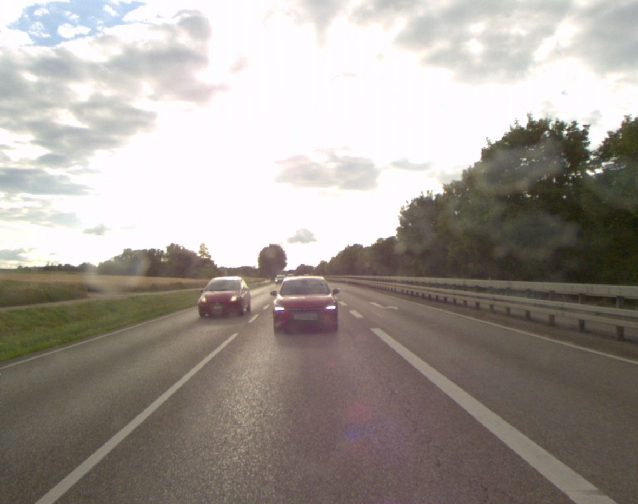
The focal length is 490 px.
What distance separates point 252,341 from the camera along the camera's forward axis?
39.2 ft

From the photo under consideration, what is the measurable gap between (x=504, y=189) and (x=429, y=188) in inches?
1272

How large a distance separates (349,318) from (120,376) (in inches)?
384

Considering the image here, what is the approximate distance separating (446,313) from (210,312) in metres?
8.60

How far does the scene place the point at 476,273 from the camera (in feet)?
176

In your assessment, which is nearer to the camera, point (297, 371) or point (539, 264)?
point (297, 371)

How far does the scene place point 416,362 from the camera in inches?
344

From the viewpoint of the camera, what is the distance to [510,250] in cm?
4306

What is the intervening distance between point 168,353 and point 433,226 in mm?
59155

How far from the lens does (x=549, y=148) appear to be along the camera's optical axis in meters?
39.3

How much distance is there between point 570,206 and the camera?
34643mm

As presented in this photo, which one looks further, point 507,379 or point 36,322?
point 36,322

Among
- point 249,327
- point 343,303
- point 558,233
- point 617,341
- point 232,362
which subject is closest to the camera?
point 232,362

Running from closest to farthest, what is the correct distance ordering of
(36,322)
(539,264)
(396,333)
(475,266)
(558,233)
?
(396,333) → (36,322) → (558,233) → (539,264) → (475,266)

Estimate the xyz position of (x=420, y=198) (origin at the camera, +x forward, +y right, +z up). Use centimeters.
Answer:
(7099, 1427, 742)

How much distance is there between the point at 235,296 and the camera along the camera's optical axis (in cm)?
1822

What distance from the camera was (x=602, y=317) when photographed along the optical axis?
9.54m

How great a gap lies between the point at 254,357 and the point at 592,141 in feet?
124

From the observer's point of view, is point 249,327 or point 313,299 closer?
point 313,299

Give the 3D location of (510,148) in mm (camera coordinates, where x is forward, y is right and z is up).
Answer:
(39838, 15045, 8048)

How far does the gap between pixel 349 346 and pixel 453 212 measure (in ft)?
158

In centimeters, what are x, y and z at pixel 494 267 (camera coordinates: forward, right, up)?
(4836, 1697, -159)

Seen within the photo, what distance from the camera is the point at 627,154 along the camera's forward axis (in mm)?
20642
